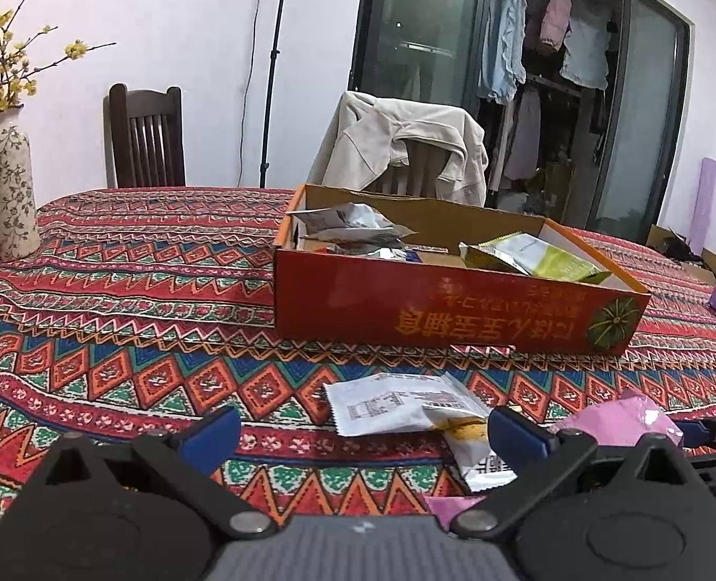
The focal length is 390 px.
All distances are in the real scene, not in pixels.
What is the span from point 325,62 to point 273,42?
279mm

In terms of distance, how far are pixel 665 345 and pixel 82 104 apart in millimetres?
1051

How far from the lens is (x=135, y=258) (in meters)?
0.38

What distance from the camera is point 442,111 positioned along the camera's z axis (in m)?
1.17

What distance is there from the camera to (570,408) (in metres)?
0.24

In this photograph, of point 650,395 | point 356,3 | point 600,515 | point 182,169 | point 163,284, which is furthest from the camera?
point 356,3

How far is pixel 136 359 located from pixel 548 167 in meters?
4.18

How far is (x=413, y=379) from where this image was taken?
23.2 cm

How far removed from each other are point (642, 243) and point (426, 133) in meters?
2.19

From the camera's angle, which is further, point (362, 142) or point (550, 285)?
point (362, 142)

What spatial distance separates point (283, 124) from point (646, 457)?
1.91 m

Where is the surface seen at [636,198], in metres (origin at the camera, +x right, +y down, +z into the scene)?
(1.999, -0.703, 2.229)

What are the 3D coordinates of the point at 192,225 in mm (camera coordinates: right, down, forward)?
(-224, -90, 489)

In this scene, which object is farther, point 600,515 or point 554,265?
point 554,265

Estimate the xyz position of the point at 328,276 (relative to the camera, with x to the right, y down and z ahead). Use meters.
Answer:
(-0.020, -0.009, 0.256)

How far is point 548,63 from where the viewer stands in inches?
99.60

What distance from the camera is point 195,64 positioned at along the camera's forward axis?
110.0cm

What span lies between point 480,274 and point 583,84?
3.25 m

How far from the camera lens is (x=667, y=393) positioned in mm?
261

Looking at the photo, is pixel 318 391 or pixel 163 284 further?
pixel 163 284

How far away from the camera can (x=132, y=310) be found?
11.23 inches

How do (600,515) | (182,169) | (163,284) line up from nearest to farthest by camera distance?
(600,515) < (163,284) < (182,169)

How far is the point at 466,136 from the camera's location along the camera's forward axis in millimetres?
1186
